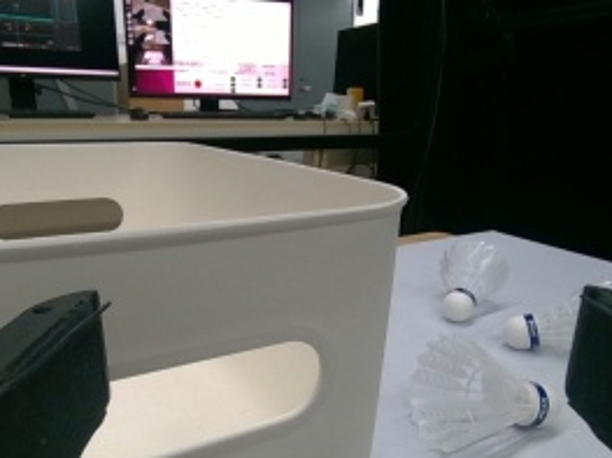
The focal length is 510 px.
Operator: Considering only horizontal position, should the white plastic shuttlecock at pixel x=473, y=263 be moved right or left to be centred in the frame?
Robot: left
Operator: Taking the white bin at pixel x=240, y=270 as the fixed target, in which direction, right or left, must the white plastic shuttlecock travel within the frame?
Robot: left
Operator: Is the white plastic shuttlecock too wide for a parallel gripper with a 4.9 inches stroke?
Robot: no
